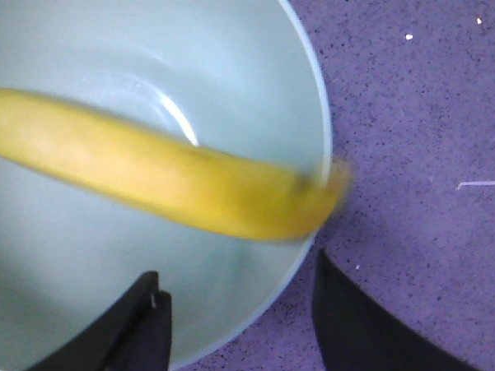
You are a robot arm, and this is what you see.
How far apart are the jaw tips and the banana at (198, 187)? In centimeters, please. 8.1 cm.
State the distance between the gripper fingertips and the bowl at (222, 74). In centimeters, please. 14.9 cm.
